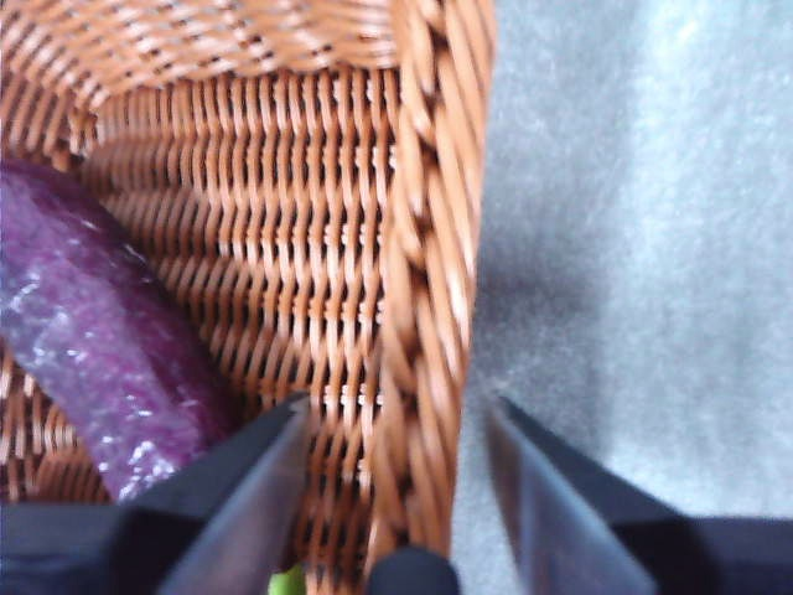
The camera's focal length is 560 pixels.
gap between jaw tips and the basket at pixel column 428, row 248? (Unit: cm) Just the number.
5.4
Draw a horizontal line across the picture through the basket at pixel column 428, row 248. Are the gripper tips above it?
no
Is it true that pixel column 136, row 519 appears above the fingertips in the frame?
no
